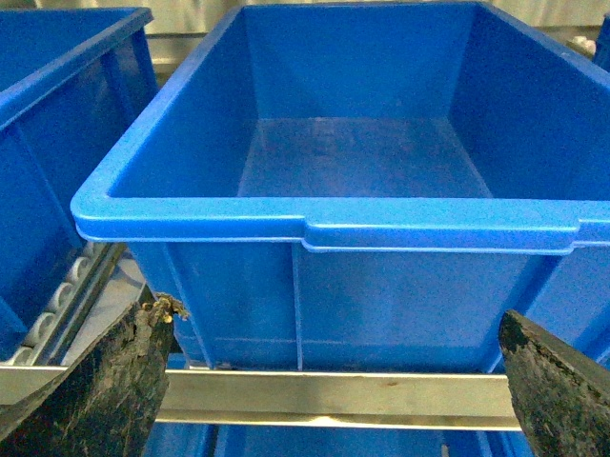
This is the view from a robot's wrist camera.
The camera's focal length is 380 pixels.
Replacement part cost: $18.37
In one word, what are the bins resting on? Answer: Rack
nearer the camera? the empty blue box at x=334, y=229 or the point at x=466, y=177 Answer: The empty blue box at x=334, y=229
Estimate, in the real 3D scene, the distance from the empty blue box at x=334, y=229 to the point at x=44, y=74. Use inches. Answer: 13.3in
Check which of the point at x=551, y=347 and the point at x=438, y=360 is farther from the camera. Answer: The point at x=438, y=360
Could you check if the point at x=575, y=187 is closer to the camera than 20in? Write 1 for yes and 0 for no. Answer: 1
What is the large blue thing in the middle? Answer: It is an empty open-topped plastic bin.
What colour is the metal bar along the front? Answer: Silver grey
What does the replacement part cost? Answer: $18.37
